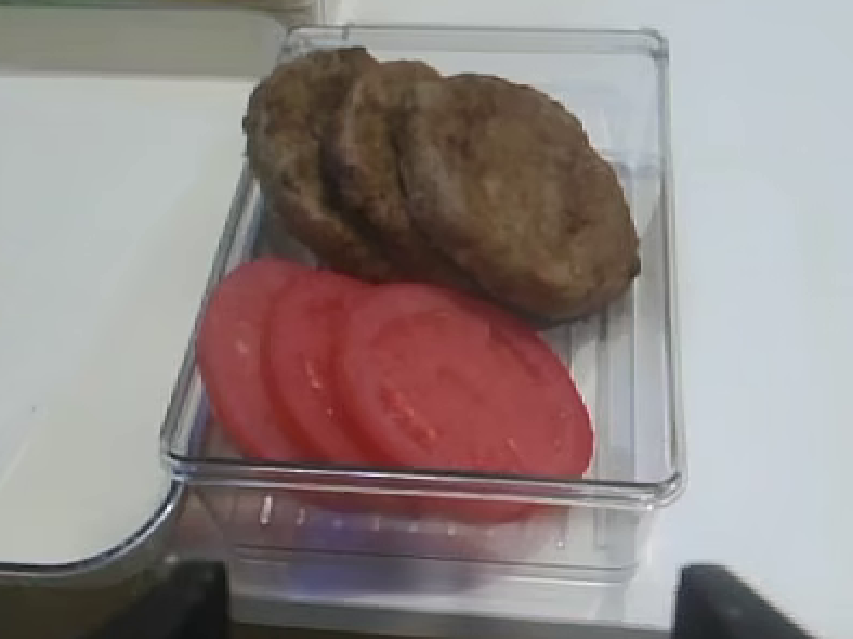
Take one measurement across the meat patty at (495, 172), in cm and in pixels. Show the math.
Physical size ≈ 8.9 cm
Opposite edges: (412, 89), (618, 294)
Apparent size = √((618 - 412)² + (294 - 89)²) = 291 px
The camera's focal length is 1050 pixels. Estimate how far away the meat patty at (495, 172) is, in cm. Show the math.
Distance from the camera = focal length × physical size / apparent size = 1050 × 8.9 / 291 = 32.1 cm
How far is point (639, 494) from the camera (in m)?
0.264
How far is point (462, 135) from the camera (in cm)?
32.0
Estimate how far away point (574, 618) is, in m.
0.288
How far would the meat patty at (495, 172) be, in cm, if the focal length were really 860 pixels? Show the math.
Distance from the camera = focal length × physical size / apparent size = 860 × 8.9 / 291 = 26.3 cm
